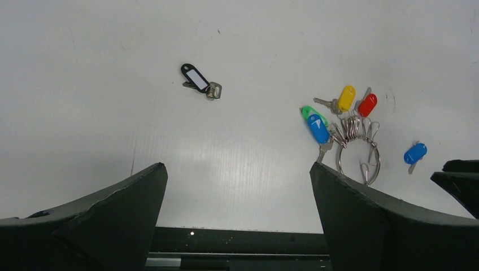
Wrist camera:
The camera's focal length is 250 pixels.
Which way should the end effector shift to line up with the blue-capped key at (319, 132), left or right?
Right.
What's the along-axis gap between the gripper tips and the blue-capped key at (319, 132)?
About 6.3 in.
